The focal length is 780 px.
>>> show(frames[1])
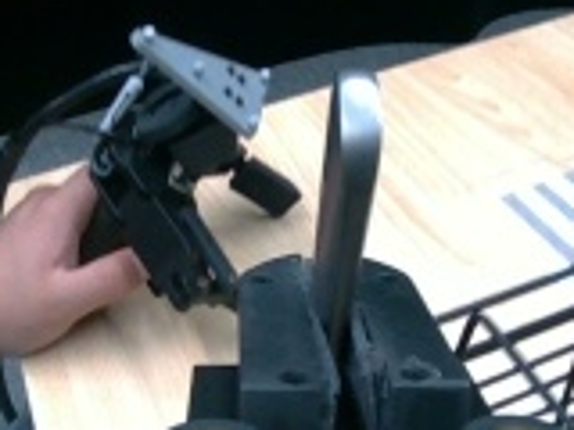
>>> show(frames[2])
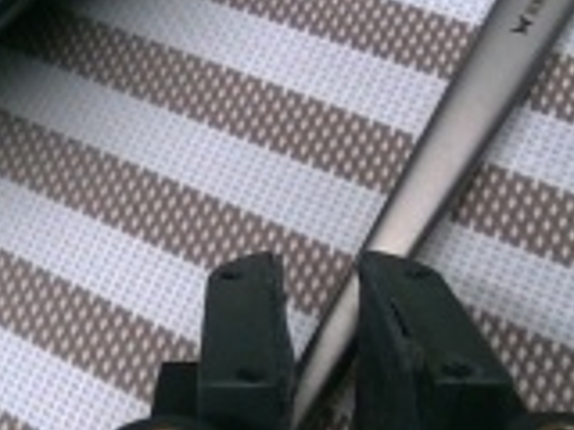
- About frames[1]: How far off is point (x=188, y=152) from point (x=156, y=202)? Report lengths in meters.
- 0.029 metres
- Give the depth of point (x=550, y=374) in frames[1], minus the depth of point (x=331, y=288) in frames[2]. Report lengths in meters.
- 0.263 metres
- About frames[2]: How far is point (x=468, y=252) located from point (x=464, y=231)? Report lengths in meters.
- 0.003 metres
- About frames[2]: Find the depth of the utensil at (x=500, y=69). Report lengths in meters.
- 0.125 metres
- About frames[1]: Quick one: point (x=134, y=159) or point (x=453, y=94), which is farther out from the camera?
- point (x=453, y=94)
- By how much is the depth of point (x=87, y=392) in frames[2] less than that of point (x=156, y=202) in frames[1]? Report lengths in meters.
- 0.251 metres
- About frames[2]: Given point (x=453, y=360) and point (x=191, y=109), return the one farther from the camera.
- point (x=191, y=109)
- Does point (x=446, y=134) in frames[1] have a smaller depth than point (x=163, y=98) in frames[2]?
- no
